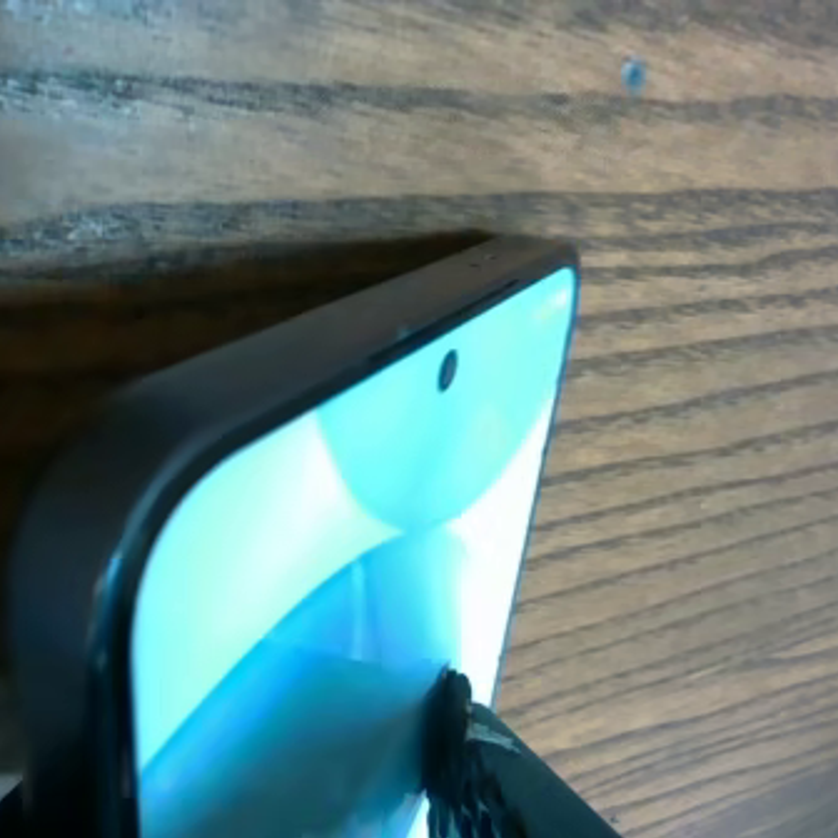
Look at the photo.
Operator: Find the gripper-frame vertical offset from the pointing axis to the phone @ (270, 537). Answer in a sentence.
Robot: Moving 0.040 metres up aligns it.
